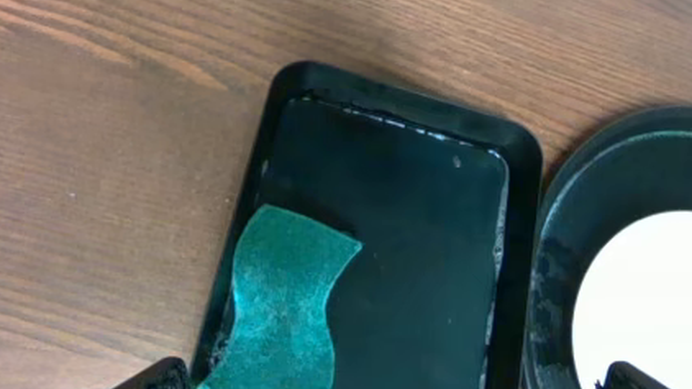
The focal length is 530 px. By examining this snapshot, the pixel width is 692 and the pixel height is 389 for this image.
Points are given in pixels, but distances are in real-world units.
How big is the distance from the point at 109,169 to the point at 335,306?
0.163 m

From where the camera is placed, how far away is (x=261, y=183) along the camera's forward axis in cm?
35.0

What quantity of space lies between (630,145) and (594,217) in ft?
0.244

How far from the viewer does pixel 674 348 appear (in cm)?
36.9

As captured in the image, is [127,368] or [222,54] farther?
[222,54]

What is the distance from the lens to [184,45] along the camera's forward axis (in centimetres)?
37.2

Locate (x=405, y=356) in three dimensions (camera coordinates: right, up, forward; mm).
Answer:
(39, -104, 337)

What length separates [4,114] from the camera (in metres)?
0.341

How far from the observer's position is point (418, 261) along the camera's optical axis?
0.355m

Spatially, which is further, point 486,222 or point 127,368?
point 486,222

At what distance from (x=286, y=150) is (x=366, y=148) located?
55mm

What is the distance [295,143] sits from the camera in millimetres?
362

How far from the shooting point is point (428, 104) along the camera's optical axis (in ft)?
1.188

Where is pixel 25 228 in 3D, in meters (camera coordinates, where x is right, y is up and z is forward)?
(-0.185, -0.020, 0.325)

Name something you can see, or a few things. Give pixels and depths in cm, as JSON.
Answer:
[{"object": "round tray", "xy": [589, 217], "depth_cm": 38.6}, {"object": "teal sponge", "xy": [279, 317], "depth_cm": 30.6}]

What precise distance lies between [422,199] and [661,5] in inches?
12.23

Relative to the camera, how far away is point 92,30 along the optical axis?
364 millimetres
